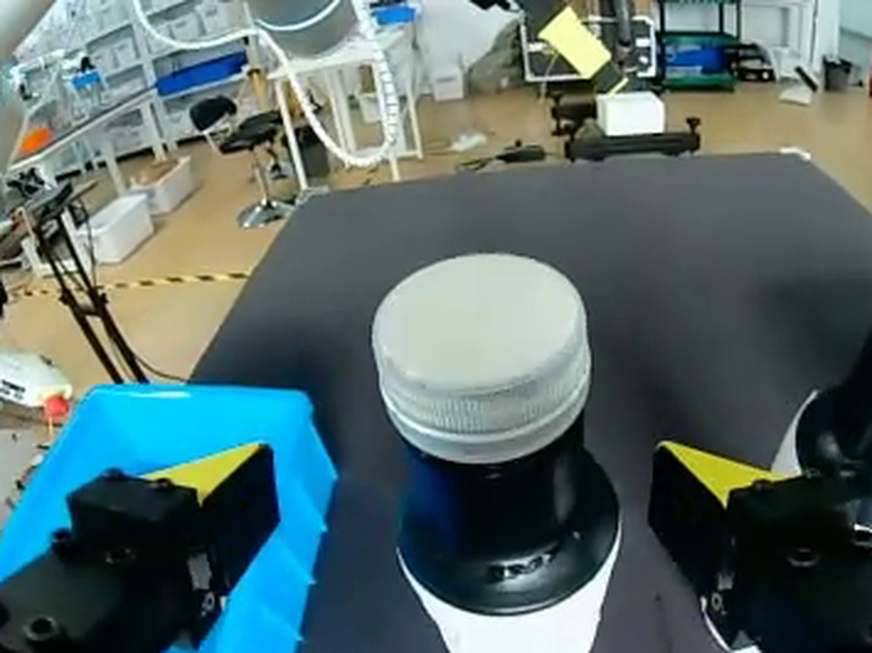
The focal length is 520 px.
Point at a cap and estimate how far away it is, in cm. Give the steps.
Location: (479, 336)
Opposite edges: (380, 376), (584, 342)
Size in the image = √((584 - 380)² + (376 - 342)²) = 207 px
Actual size ≈ 3.5 cm
Depth = focal length × actual size / size in the image = 520 × 3.5 / 207 = 8.8 cm
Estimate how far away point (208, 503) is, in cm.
8.2
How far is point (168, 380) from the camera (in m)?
1.474
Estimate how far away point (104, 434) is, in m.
0.260
